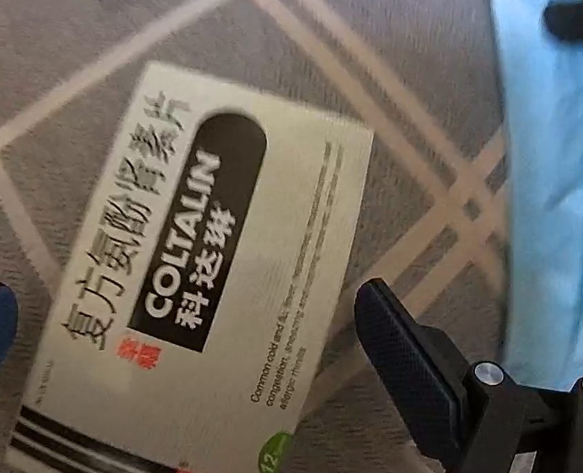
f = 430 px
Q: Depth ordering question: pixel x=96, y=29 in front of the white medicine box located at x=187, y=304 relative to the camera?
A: no
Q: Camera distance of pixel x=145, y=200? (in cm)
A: roughly 10.6 centimetres
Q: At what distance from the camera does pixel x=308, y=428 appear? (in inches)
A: roughly 4.8 inches
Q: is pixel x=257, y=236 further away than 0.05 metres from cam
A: yes
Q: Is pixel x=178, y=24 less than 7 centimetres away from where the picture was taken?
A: no
